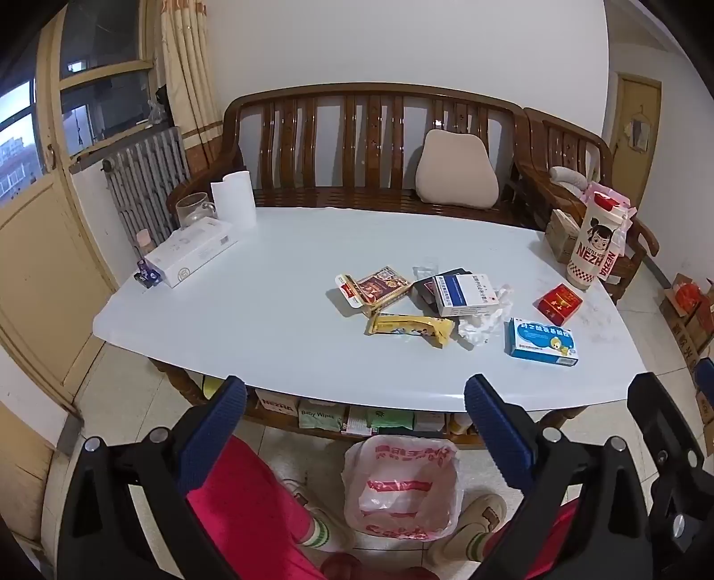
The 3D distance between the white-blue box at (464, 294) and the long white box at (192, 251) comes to 19 inches.
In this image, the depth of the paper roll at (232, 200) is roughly 21 inches.
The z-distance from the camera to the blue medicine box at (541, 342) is 12 inches.
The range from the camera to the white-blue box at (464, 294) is 14 inches.
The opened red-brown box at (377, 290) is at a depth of 16 inches.
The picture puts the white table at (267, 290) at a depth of 17 inches.
